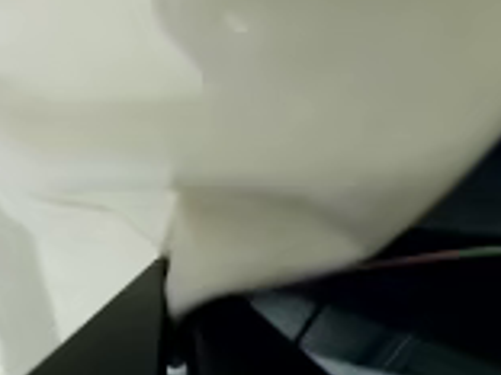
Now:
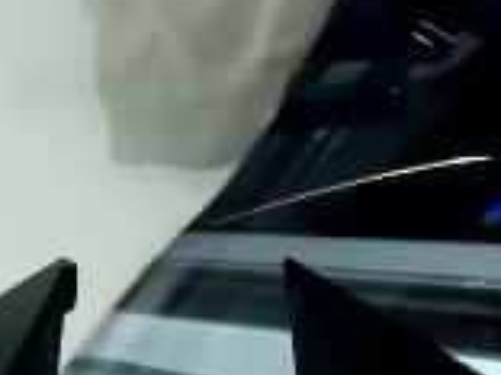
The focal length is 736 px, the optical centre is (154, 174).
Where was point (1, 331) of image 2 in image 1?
on the gripper
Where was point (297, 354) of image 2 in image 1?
on the gripper
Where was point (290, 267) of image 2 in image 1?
on the gripper
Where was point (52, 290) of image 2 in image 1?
on the gripper
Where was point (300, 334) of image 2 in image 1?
on the gripper
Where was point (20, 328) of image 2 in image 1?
on the gripper
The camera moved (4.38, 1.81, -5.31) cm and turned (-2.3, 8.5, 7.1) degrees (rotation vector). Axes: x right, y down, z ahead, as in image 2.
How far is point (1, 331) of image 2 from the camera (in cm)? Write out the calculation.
Match in image 1: it moves with the camera, so can't triangulate
Estimated depth ≈ 11.8 cm
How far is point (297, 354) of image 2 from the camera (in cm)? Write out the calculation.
Match in image 1: it moves with the camera, so can't triangulate
Estimated depth ≈ 14.6 cm
